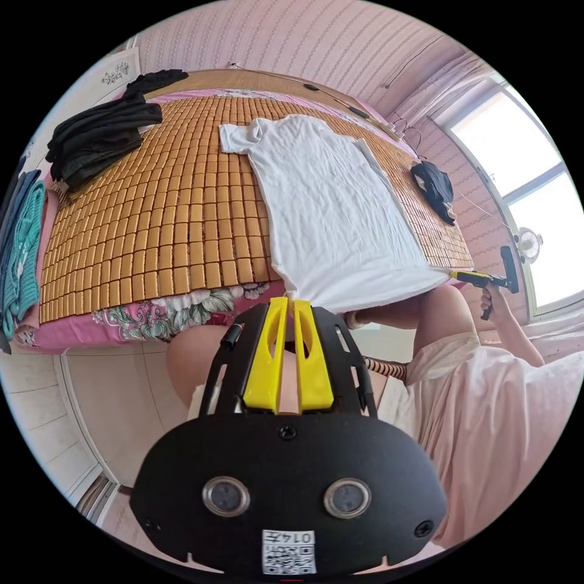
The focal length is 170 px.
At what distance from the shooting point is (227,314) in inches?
10.47

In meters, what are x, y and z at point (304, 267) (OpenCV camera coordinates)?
(0.018, -0.054, 0.298)

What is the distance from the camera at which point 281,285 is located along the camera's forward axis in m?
0.286

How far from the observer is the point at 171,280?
0.729ft

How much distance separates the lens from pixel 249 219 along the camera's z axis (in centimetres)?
28.4

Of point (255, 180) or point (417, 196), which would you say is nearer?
point (255, 180)

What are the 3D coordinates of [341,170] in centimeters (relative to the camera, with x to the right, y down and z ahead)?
(13.8, -37.5, 40.6)

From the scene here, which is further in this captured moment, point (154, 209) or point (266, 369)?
point (154, 209)

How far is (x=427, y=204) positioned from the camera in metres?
0.590

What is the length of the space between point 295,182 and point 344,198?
12.9 centimetres

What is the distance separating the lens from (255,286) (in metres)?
0.273

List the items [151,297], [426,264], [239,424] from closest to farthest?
1. [239,424]
2. [151,297]
3. [426,264]

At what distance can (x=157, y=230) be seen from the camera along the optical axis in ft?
0.726

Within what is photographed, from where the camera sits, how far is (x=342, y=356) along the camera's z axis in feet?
0.255

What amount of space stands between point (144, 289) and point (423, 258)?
693 mm

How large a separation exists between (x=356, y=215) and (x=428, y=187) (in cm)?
60.9

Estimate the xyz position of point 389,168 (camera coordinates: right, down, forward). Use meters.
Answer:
(0.404, -0.552, 0.536)

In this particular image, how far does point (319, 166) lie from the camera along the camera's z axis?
38.0 centimetres

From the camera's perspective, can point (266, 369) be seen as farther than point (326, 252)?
No

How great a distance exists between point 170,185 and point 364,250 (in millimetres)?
431

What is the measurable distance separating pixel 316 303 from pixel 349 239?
169 mm

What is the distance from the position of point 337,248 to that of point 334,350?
29.0 centimetres

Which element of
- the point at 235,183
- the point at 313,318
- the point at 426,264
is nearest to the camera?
the point at 313,318
